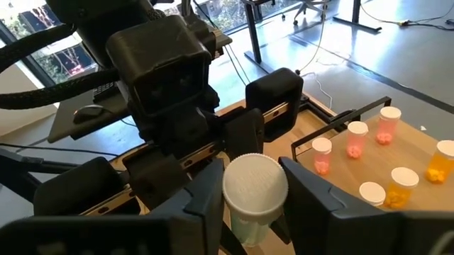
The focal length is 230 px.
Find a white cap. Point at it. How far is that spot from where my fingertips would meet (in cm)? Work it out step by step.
Where the fingertips would meet: pixel (253, 167), depth ≈ 10.9 cm
White cap: pixel (255, 183), depth ≈ 9.0 cm
Ahead = object depth - fingertip depth = 9.0 - 10.9 = -1.9 cm
Right of the fingertips ≈ -0.1 cm
Down from the fingertips ≈ 0.4 cm
Distance = √(ahead² + right² + down²) = √((-1.9)² + (-0.1)² + 0.4²) = 1.9 cm
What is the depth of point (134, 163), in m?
0.134
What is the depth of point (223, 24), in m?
3.487
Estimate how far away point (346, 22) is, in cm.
287.3
